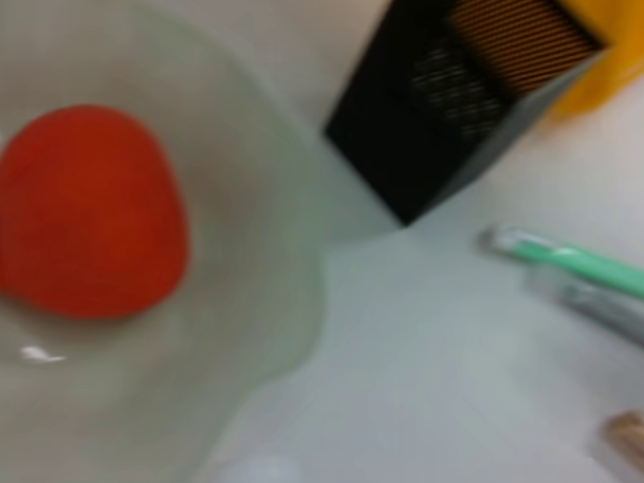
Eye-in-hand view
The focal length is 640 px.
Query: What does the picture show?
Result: A blurry view of a white surface with a red rounded object in a pale translucent bowl, a black box-like object, a green pen-like object and a few other items at the edges.
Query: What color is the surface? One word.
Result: White
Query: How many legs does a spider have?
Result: A spider has eight legs.
Query: how far is the point near (637, 438) from the point near (252, 475) in real life
Use millimetres.
Result: Best guess: 193mm.
Query: Where along the depth axis is the point near (637, 438), counting from the camera? Use millimetres.
Result: Looks like 323mm.
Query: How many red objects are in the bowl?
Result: Just one.
Query: Give an estimate of the distance between the spot at (507, 454) and the spot at (181, 379). Use millimetres.
Result: About 155mm apart.
Query: Determine whether the point near (252, 475) is located at a distance greater than 100mm from the camera. Return a boolean.
Result: True
